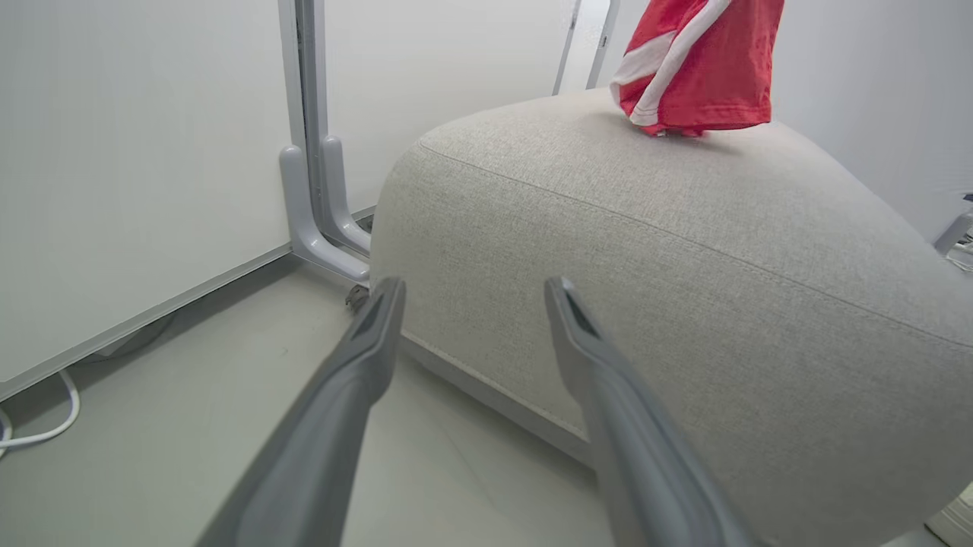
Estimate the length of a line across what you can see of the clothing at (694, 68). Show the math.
Physical span: about 14.7 cm
Endpoints: (618, 68), (771, 68)
Apparent span = 771 - 618 = 153 px
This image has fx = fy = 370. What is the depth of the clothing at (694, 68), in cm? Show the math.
Distance from the camera = focal length * physical span / apparent span = 370 * 14.7 / 153 = 35.5 cm
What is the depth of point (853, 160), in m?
1.02
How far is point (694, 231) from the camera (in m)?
0.28
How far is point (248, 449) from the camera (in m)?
0.42
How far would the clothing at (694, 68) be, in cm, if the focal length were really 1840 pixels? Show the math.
Distance from the camera = focal length * physical span / apparent span = 1840 * 14.7 / 153 = 176.8 cm
